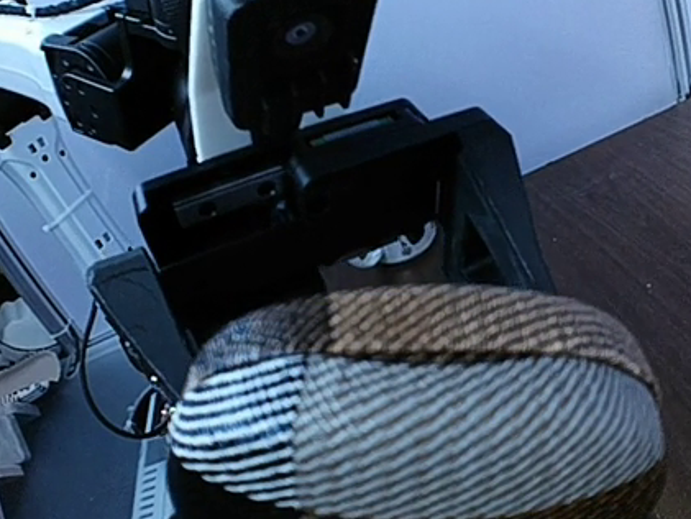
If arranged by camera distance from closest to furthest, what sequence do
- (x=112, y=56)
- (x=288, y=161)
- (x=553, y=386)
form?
(x=553, y=386), (x=288, y=161), (x=112, y=56)

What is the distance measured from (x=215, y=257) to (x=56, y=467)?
0.575 metres

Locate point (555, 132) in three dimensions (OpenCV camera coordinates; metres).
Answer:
(0.298, -0.179, 0.738)

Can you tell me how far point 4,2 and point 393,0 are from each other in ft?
1.436

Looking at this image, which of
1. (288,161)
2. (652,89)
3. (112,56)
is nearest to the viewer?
(288,161)

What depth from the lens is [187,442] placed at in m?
0.054

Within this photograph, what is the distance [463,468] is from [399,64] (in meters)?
0.666

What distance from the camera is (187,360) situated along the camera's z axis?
13.6cm

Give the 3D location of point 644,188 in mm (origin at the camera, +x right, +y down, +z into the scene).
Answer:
(339, -77, 567)

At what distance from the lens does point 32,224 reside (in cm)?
68.6

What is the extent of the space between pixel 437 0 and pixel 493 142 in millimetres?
534

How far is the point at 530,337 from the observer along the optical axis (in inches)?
2.04

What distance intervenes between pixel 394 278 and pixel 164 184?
1.573 ft

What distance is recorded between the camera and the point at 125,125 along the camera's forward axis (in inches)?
9.52

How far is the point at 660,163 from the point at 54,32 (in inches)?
24.93

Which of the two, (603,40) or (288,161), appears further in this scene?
(603,40)

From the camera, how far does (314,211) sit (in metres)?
0.171

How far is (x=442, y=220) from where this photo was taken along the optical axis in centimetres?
19.6

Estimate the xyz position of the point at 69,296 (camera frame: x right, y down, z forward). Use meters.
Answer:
(-0.402, 0.060, 0.747)

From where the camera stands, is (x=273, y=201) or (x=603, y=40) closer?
(x=273, y=201)

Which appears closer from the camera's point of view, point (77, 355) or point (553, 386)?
point (553, 386)

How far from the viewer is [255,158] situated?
0.560ft

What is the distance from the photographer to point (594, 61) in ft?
2.264
